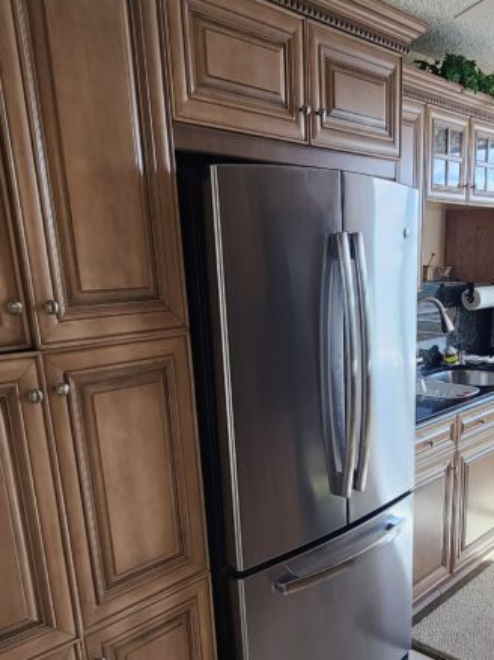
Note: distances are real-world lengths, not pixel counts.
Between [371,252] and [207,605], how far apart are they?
3.72ft

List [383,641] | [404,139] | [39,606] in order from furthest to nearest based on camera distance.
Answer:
[404,139] → [383,641] → [39,606]

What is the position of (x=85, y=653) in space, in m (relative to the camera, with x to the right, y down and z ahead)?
(-0.38, 0.79, 1.45)

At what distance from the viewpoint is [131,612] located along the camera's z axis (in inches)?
60.0

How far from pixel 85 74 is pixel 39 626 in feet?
3.95

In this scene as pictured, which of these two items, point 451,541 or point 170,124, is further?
point 451,541

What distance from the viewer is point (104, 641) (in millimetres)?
1482

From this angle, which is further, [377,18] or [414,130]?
[414,130]

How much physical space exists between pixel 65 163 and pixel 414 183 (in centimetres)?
179

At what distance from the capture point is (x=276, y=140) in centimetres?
185

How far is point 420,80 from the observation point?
9.11 feet

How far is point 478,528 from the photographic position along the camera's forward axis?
2868 mm

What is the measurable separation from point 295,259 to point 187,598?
966mm

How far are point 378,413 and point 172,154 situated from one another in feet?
3.13

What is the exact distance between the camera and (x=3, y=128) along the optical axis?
1.38 metres

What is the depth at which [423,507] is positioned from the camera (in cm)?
249

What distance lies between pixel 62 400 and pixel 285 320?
1.95 ft

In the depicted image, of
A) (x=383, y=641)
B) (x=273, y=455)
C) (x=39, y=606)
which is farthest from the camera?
(x=383, y=641)

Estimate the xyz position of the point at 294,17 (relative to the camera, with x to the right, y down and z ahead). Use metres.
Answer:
(0.16, -0.83, 1.90)

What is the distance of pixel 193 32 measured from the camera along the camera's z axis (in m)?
1.69

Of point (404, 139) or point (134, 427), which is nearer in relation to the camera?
point (134, 427)

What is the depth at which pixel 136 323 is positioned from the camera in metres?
1.55

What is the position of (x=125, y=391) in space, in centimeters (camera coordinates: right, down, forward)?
(-28, 16, 154)
